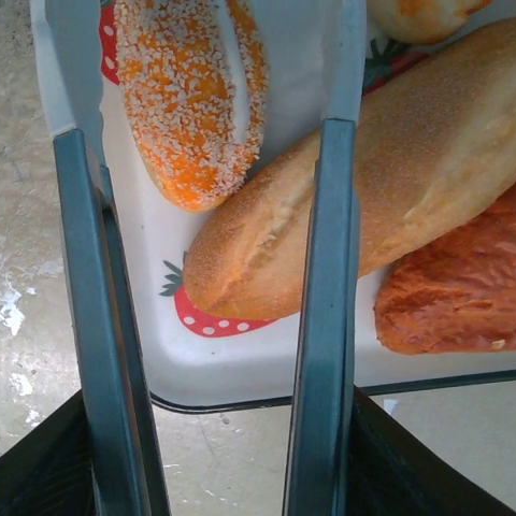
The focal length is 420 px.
Query: After rotating the image 360 degrees, is the sprinkled roll on the right or left of the reddish pastry?
Result: Left.
Query: If this image were projected onto a see-through screen, is the reddish pastry on the right or left for viewers behind the screen?
Result: Left.
Query: If the aim is to nudge the long loaf so it ends up further from the sprinkled roll, should the gripper contact the long loaf on its left or right side from the camera's perspective?
Result: Left.
Query: As seen from the camera, a string stretched from the gripper to the long loaf would run in which direction, left or right?
Result: Right.
